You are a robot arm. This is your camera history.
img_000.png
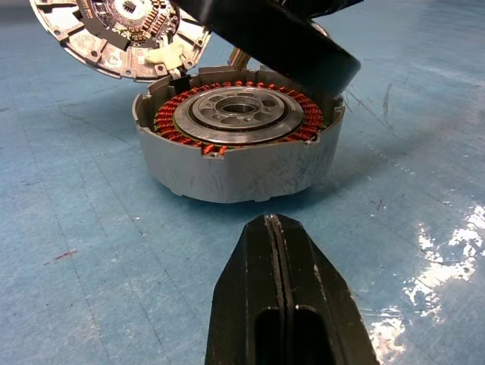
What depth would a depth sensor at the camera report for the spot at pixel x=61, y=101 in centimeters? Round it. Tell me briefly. Roughly 21 cm from the viewpoint.
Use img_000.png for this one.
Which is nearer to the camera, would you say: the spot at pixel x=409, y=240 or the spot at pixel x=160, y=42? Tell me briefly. Going with the spot at pixel x=409, y=240.
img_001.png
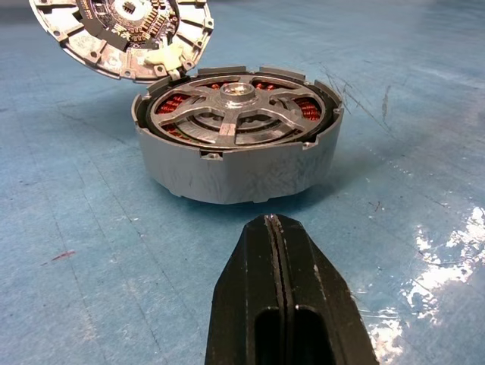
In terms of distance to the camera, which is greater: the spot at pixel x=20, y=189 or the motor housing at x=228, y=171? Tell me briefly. The spot at pixel x=20, y=189, by depth.
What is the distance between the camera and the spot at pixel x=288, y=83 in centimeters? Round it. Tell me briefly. The depth is 16 cm.
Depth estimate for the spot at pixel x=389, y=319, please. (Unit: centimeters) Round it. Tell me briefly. Close to 10 cm.
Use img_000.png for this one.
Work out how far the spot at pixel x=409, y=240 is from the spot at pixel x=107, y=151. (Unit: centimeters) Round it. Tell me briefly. 16 cm
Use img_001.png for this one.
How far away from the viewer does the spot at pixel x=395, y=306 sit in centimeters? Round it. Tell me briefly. 10 cm, roughly.
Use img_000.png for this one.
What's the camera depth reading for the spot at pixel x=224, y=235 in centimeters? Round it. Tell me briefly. That's 12 cm.
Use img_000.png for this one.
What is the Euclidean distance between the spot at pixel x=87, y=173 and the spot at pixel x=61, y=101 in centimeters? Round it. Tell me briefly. Around 10 cm, point to point.
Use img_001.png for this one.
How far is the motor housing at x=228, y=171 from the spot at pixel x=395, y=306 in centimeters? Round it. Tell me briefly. About 7 cm.
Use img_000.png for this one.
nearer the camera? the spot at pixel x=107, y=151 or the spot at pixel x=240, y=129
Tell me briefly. Looks like the spot at pixel x=240, y=129.
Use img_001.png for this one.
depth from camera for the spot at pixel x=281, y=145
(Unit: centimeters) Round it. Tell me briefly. 11 cm.
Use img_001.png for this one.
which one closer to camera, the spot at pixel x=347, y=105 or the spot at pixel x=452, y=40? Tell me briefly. That would be the spot at pixel x=347, y=105.
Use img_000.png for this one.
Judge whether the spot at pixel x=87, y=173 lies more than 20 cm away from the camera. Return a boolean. False
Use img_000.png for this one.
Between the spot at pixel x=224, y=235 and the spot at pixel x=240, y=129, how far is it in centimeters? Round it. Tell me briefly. They're about 4 cm apart.
